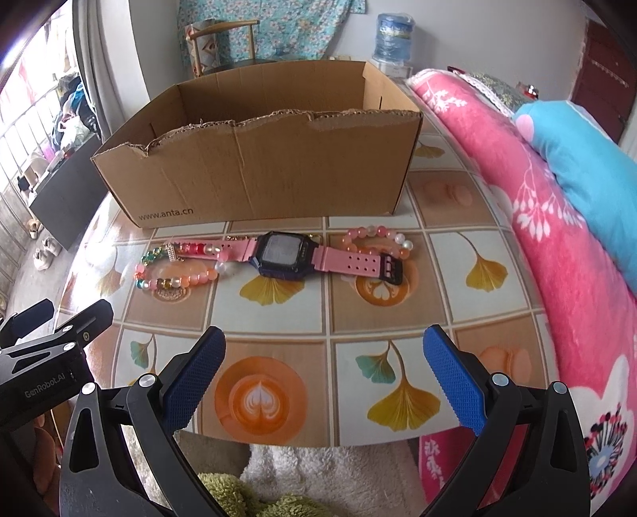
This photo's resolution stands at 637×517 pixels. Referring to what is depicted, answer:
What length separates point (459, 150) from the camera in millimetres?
317

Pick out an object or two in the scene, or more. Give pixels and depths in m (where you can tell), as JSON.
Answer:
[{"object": "smaller pink bead bracelet", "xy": [378, 239]}, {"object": "cardboard box", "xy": [271, 175], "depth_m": 0.189}, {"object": "tabletop", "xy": [275, 322], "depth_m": 0.180}, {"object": "watch", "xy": [285, 257], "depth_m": 0.197}]

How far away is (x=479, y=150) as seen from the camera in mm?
311

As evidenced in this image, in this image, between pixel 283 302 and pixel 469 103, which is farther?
pixel 469 103

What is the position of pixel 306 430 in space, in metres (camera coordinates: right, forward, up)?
(-0.012, 0.137, -0.114)

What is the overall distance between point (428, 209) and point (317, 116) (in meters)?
0.160

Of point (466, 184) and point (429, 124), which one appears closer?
point (466, 184)

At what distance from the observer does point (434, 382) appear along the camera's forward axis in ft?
0.501

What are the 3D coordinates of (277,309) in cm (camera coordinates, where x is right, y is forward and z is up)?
(-3.7, 18.6, -3.8)

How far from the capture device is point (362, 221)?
0.771 ft

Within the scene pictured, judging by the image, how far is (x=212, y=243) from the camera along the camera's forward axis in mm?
211

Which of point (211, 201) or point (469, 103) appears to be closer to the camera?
point (211, 201)

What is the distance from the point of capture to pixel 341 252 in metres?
0.203

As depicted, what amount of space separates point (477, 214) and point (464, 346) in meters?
0.158

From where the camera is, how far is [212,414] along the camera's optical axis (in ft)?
0.448

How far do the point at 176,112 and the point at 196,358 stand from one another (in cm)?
36.7

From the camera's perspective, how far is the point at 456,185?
269 millimetres

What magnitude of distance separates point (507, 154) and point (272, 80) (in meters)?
0.357
